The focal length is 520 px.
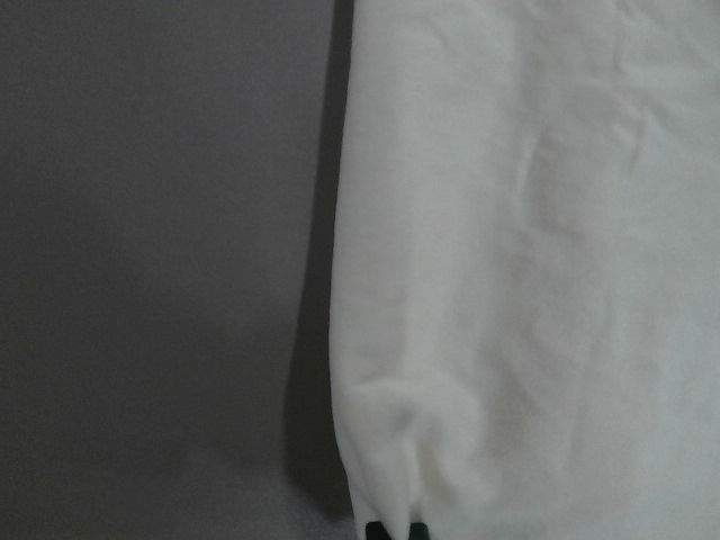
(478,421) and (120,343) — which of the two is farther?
(478,421)

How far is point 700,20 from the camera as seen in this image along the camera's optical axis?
184mm

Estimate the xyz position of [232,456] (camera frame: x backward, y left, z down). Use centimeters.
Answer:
(-15.0, 3.7, 5.2)

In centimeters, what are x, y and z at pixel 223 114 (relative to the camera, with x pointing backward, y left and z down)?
(-14.2, 3.7, -4.3)

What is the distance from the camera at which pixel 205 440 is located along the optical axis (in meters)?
0.147

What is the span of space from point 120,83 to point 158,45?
1.4cm

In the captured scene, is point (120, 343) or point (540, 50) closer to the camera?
point (120, 343)

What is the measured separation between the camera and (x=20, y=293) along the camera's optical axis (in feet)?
0.428

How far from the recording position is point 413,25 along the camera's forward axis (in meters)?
0.153

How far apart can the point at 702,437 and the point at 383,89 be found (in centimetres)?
16.1

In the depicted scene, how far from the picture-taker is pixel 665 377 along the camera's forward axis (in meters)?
0.180

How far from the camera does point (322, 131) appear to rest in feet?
0.495

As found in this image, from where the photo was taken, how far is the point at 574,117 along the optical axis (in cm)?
17.1

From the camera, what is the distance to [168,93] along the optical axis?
5.42 inches

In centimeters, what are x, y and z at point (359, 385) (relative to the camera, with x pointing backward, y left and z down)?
(-14.5, 0.0, 3.1)

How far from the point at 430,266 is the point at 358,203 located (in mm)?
29

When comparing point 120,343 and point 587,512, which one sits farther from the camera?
point 587,512

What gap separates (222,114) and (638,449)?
16.7cm

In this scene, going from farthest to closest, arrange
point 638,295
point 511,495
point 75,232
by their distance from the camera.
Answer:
point 638,295 → point 511,495 → point 75,232

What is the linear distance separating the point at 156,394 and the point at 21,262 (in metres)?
0.048

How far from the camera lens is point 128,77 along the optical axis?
0.441ft

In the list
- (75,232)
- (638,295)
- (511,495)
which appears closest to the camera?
(75,232)

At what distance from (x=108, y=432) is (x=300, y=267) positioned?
0.068 m
